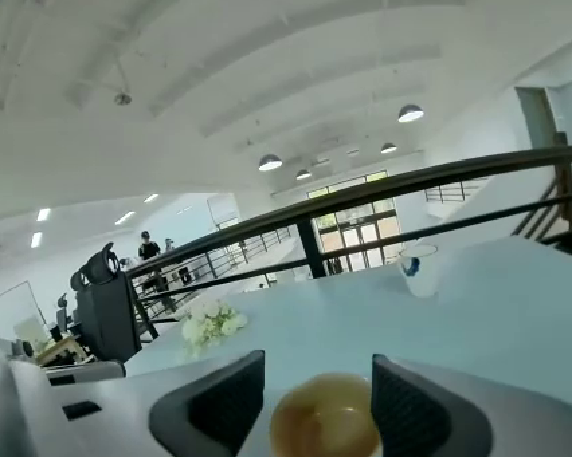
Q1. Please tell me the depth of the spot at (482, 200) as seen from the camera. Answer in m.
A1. 1.54 m

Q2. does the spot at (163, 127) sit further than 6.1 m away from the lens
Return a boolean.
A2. false

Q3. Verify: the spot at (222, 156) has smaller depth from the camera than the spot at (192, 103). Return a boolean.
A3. false

